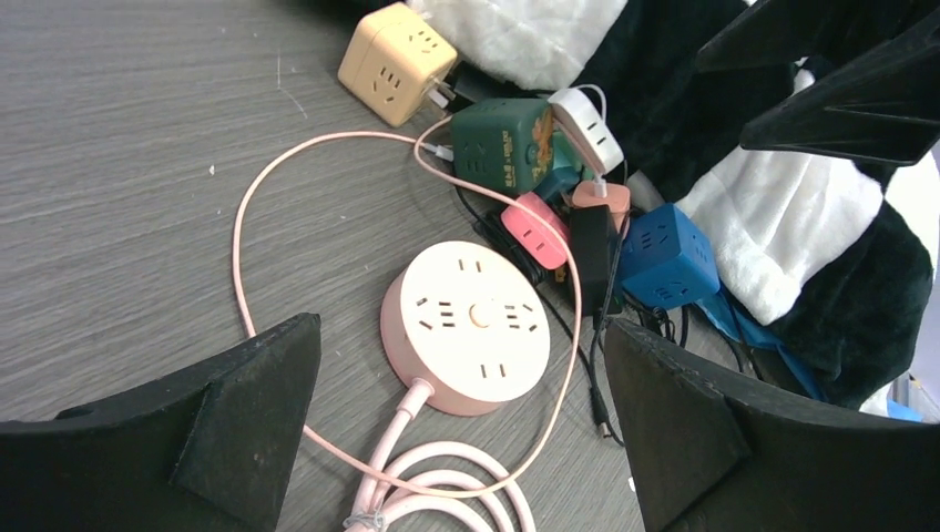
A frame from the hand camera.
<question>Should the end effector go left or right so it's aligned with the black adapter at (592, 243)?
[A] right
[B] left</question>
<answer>[A]</answer>
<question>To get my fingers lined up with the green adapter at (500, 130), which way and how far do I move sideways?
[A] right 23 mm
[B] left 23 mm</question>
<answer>[A]</answer>
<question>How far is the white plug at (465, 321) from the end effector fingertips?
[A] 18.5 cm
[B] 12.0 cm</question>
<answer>[B]</answer>
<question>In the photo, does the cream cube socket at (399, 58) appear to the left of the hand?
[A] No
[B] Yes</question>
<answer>[B]</answer>
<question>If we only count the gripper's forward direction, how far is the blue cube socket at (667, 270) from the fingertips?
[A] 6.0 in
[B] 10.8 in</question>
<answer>[A]</answer>
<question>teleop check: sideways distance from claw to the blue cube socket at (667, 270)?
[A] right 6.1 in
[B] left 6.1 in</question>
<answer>[A]</answer>
